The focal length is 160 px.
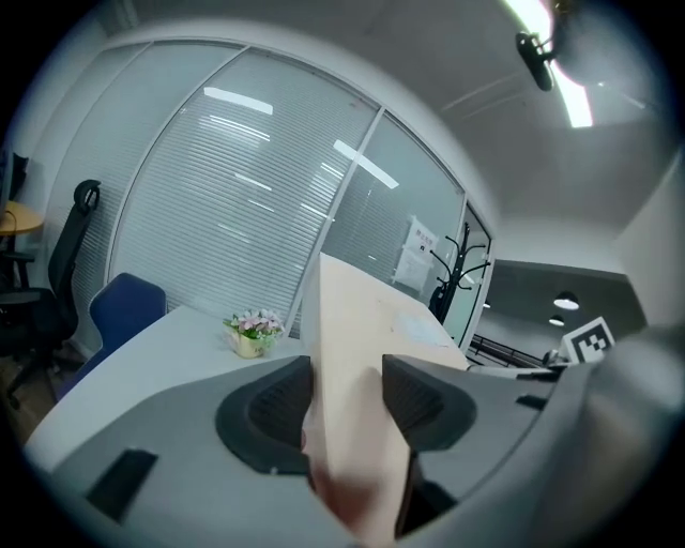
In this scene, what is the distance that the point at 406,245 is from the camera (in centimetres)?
101.8

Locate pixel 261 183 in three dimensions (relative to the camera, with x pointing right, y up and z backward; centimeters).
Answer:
(-39.2, 43.1, -65.6)

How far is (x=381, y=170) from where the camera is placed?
0.90 m

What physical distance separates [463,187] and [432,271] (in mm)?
923

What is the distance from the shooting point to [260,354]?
0.53m

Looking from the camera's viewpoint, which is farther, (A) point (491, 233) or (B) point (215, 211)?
(A) point (491, 233)

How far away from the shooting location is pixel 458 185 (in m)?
1.21

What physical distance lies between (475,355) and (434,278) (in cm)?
614.2

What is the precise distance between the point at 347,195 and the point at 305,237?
332 mm

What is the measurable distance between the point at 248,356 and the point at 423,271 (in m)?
1.15

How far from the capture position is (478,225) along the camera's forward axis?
1.50 metres

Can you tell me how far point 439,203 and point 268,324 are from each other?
1402 mm

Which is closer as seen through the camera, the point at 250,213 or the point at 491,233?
the point at 250,213

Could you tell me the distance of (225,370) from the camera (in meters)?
0.38

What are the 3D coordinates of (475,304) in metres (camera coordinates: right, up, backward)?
(1.561, -0.361, -1.593)

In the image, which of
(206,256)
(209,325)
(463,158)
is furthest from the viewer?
(463,158)

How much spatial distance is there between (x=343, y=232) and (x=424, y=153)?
98.5 cm

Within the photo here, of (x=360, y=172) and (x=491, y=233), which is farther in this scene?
(x=491, y=233)

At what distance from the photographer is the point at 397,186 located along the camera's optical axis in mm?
953

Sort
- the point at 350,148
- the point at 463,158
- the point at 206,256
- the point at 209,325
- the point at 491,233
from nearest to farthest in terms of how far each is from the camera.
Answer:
the point at 209,325 < the point at 206,256 < the point at 350,148 < the point at 463,158 < the point at 491,233

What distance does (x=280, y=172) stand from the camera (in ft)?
2.24

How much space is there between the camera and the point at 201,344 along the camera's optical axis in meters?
0.42

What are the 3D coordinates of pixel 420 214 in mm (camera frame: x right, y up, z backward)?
(538, 426, -1050)
